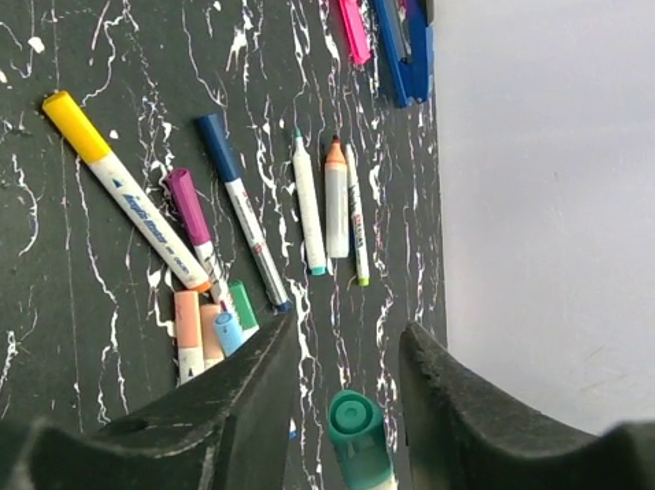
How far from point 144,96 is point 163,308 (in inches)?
4.33

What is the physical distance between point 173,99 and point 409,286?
39.6cm

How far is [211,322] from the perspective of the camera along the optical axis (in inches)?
11.86

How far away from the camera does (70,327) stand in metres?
0.236

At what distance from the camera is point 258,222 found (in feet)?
1.197

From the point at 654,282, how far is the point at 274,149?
0.557 m

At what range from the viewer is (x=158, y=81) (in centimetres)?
29.0

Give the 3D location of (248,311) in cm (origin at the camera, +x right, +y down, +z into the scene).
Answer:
(-4.8, 4.1, 33.0)

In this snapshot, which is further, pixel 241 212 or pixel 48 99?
pixel 241 212

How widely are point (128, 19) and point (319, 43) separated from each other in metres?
0.213

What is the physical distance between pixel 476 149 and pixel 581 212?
17.1cm

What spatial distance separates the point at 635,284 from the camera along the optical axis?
684 mm

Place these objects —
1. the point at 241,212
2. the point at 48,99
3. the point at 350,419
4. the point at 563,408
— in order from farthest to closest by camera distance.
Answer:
the point at 563,408, the point at 241,212, the point at 48,99, the point at 350,419

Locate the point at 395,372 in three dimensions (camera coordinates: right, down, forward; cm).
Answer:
(7.3, 13.8, 57.2)

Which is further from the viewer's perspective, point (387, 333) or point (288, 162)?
point (387, 333)

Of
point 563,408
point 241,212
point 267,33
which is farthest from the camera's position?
point 563,408

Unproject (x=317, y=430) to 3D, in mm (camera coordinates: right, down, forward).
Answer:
(-8, 147, 420)

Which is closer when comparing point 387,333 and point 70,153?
point 70,153

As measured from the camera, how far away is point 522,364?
0.748 meters

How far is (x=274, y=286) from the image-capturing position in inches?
14.27

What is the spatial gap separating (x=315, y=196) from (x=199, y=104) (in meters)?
0.124

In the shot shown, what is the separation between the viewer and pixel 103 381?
24.9 cm

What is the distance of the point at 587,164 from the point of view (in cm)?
71.0
